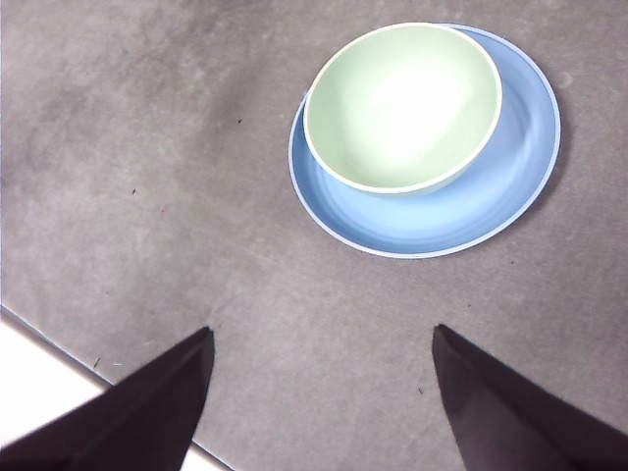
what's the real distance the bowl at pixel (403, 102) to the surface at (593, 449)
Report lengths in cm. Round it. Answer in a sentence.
The 3D distance between the bowl at pixel (403, 102) and the surface at (593, 449) comes to 34 cm.
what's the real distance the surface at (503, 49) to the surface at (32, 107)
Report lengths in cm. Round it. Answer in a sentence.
The 3D distance between the surface at (503, 49) and the surface at (32, 107) comes to 51 cm.
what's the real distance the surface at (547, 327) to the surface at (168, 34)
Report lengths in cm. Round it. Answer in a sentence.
The 3D distance between the surface at (547, 327) and the surface at (168, 34) comes to 47 cm.
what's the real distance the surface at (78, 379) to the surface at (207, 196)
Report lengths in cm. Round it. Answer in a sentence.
The 3D distance between the surface at (78, 379) and the surface at (207, 196) comes to 19 cm.
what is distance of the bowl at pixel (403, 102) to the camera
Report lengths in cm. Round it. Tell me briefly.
The bowl at pixel (403, 102) sits 38 cm from the camera.
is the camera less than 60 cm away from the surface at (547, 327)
yes
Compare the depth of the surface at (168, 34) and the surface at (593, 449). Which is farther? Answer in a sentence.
Between the surface at (168, 34) and the surface at (593, 449), the one lying at greater depth is the surface at (168, 34).
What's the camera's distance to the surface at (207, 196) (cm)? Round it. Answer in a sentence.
The surface at (207, 196) appears at a camera distance of 40 cm.
